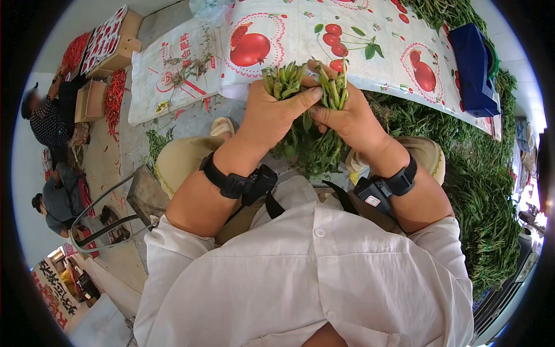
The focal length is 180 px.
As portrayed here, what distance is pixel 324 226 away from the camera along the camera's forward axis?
0.651 ft

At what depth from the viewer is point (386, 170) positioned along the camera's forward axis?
0.688 ft

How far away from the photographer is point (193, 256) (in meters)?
0.198

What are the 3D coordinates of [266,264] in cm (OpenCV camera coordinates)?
(-1.5, 9.4, 16.6)

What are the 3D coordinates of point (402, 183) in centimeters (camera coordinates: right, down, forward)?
(16.8, 1.4, 20.4)

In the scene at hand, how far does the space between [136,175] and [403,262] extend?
1.160 m

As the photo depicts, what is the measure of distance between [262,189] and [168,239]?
16.0 centimetres

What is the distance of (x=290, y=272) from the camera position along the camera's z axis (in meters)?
0.157

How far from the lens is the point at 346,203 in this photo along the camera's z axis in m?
0.344

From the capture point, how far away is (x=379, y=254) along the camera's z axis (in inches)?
6.09

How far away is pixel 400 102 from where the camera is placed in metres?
0.613

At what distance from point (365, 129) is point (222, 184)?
192 millimetres

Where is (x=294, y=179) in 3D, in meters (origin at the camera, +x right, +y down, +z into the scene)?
(0.032, 0.016, 0.434)

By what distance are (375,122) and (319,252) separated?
6.58 inches

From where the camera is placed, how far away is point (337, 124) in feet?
0.641

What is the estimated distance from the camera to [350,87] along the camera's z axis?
185 millimetres
